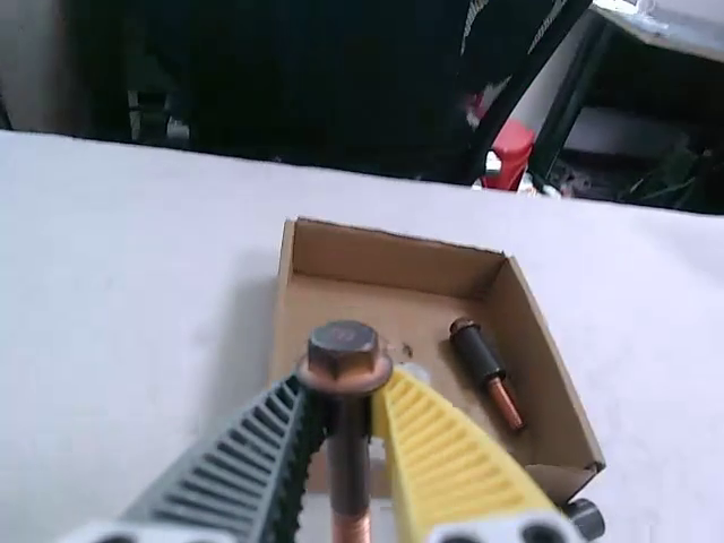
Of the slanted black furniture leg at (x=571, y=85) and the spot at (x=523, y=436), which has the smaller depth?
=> the spot at (x=523, y=436)
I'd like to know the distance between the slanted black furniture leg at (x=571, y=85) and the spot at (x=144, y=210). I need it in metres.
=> approximately 1.677 meters
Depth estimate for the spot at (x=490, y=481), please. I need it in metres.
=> approximately 0.085 meters
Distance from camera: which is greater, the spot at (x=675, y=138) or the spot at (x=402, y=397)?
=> the spot at (x=675, y=138)
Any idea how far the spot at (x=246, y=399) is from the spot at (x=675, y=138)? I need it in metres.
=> approximately 2.110 meters
